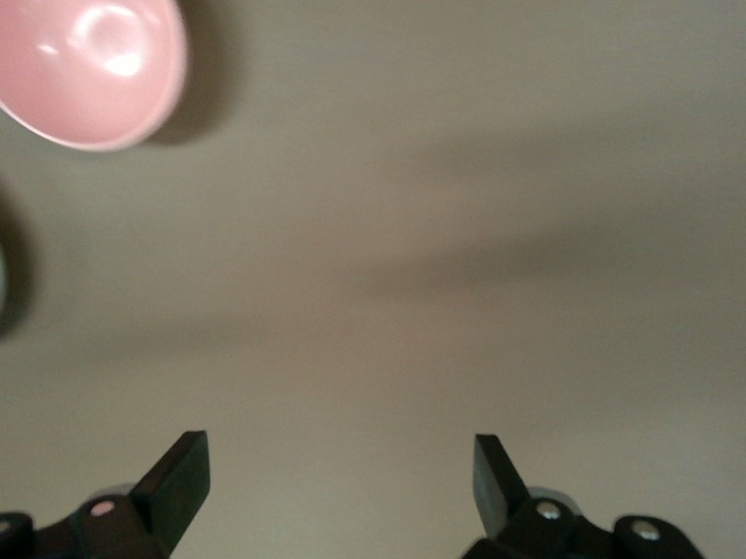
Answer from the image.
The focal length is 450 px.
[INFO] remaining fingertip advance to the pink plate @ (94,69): 0.19 m.
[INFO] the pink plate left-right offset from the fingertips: Left 0.19 m.
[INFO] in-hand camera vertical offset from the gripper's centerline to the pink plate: Up 0.19 m.
